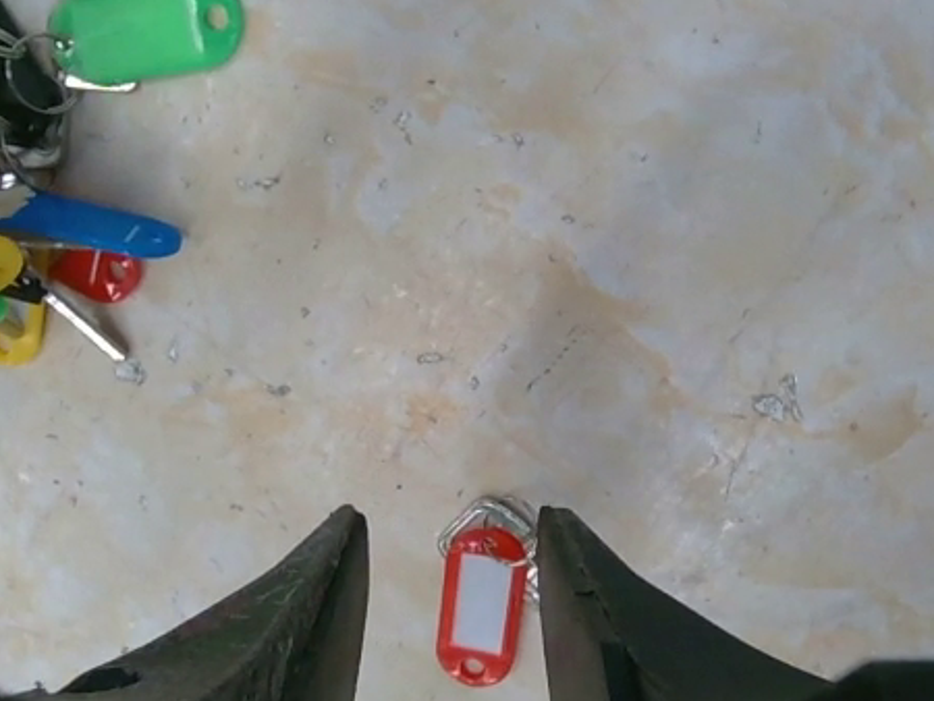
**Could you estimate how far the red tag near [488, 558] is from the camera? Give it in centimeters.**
22.1 centimeters.

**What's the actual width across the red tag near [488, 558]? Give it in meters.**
0.022 meters.

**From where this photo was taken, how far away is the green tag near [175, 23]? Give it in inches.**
7.6 inches.

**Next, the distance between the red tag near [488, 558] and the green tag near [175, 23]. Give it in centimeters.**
15.6 centimeters.

